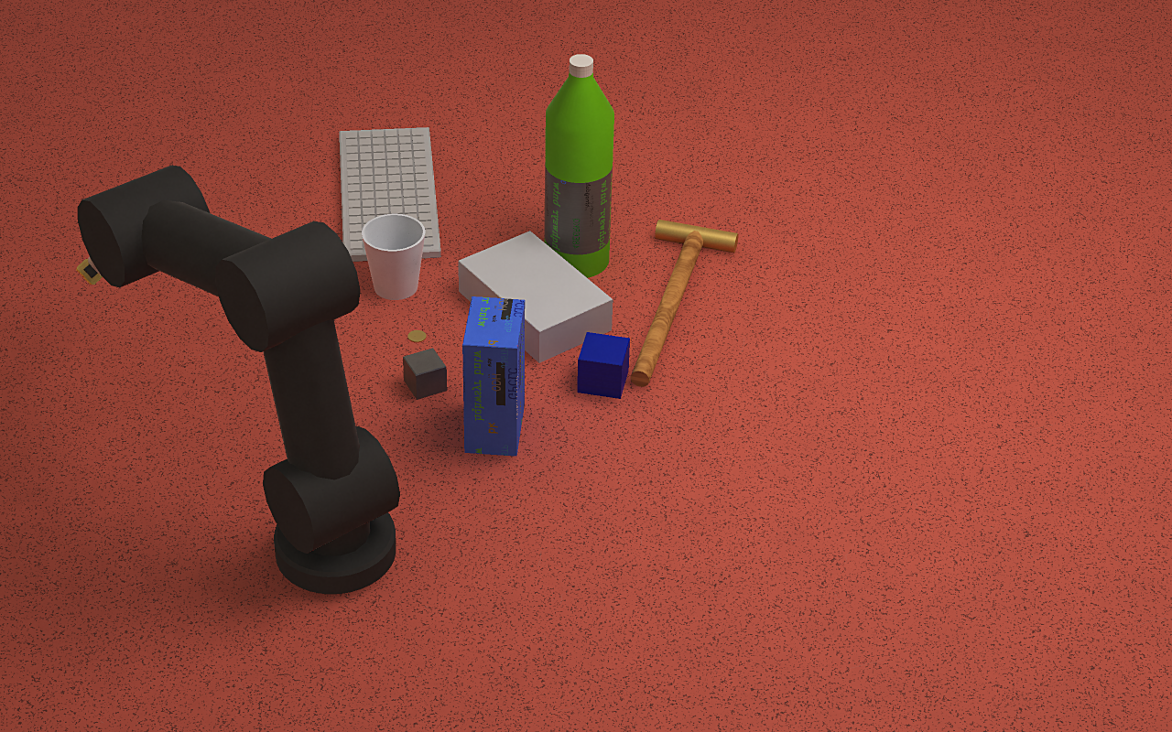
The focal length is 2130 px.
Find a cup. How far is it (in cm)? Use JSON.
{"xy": [394, 254], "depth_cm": 273.2}
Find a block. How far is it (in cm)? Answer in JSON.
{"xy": [603, 365], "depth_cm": 262.0}
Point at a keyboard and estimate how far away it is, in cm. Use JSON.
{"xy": [387, 183], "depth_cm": 297.3}
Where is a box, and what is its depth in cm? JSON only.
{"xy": [493, 375], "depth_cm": 248.4}
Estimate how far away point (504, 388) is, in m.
2.496
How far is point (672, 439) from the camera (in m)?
2.593
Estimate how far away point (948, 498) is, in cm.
252.3
